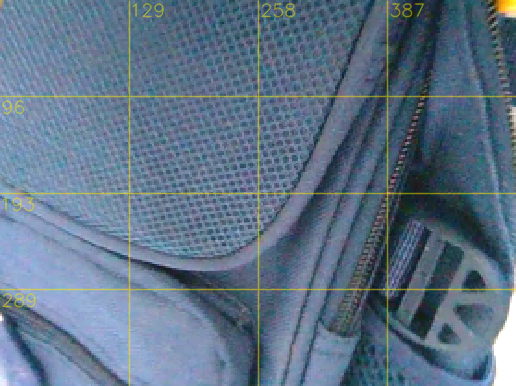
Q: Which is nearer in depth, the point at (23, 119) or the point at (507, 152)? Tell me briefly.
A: Looks like the point at (507, 152).
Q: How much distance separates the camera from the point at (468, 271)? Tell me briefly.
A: Looks like 10.3 cm.
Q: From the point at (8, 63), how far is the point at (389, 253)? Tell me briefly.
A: Somewhere around 11.5 cm.
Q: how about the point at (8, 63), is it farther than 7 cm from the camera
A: yep
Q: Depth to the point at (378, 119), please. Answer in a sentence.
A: That's 10.7 cm.
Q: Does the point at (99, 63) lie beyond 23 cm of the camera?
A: nope
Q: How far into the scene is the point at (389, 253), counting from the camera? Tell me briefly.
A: Somewhere near 11.9 cm.
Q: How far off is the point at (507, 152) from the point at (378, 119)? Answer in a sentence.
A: It's about 2.8 cm.
